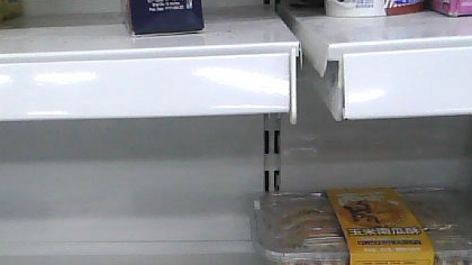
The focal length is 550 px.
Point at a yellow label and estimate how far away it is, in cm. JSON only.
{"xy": [380, 255], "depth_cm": 49.8}
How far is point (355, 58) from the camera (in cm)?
23.8
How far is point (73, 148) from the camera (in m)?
0.664
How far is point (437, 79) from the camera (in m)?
0.237
